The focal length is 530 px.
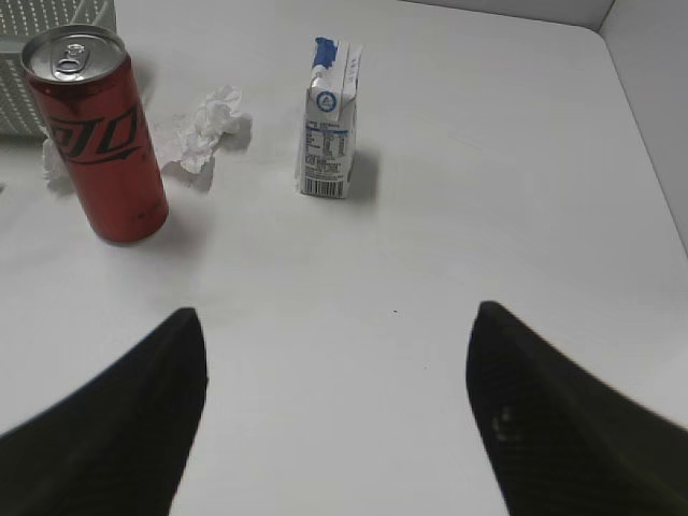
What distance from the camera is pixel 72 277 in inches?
14.02

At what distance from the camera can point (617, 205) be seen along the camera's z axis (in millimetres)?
452

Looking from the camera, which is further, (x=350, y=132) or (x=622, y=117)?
(x=622, y=117)

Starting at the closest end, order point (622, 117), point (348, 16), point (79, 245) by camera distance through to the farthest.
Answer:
1. point (79, 245)
2. point (622, 117)
3. point (348, 16)

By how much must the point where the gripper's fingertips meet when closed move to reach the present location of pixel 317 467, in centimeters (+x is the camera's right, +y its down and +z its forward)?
(-1.5, 10.2, 17.5)

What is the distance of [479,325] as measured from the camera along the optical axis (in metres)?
0.111

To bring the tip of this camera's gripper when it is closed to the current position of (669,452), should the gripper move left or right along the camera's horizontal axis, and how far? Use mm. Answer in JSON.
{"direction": "right", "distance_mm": 41}

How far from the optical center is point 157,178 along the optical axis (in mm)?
362

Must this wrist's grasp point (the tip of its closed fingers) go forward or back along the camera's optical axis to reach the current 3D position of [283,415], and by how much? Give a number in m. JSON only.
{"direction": "forward", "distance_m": 0.191}

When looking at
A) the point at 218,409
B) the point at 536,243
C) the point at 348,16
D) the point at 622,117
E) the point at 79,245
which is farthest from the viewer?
the point at 348,16

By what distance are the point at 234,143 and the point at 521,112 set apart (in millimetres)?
280

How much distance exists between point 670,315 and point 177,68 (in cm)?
47.0

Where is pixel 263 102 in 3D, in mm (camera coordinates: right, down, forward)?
(-76, -126, 490)

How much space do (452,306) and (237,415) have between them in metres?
0.162

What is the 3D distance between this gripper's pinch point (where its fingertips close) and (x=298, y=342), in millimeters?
228

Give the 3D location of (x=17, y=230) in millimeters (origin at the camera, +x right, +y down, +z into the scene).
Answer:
(-232, -6, 375)

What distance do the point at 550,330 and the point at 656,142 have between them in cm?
24.5

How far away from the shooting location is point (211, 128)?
1.413ft

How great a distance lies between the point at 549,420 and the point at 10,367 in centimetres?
33.0

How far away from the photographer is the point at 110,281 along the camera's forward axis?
35.7cm

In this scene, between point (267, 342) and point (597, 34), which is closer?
point (267, 342)

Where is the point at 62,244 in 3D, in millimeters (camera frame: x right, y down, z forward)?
(-198, 4, 372)

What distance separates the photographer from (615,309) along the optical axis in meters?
0.385

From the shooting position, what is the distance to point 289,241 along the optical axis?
0.394m

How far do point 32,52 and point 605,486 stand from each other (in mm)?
319

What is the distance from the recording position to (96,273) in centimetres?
36.0

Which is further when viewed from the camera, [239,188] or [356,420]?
[239,188]
